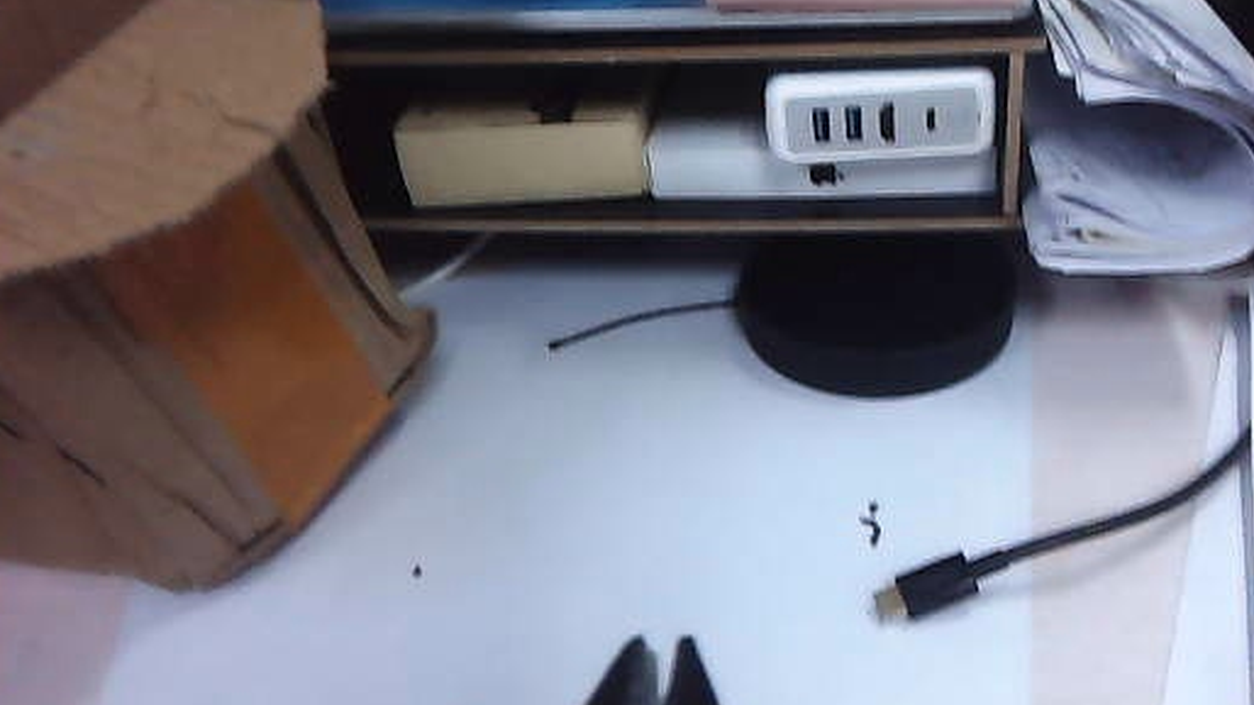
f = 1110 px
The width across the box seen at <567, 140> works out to 3.9cm.
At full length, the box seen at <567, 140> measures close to 9.3cm.
